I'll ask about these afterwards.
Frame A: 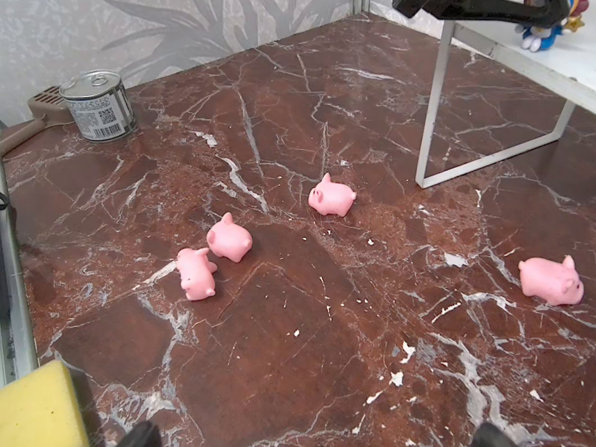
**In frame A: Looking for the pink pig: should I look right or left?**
right

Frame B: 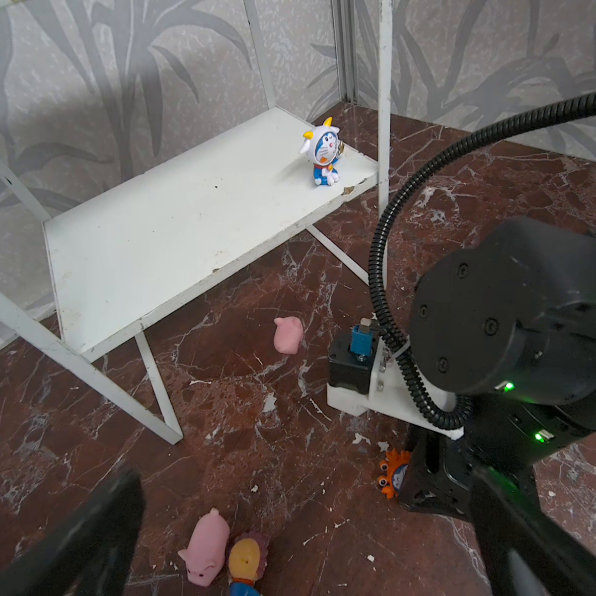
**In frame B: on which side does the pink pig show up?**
left

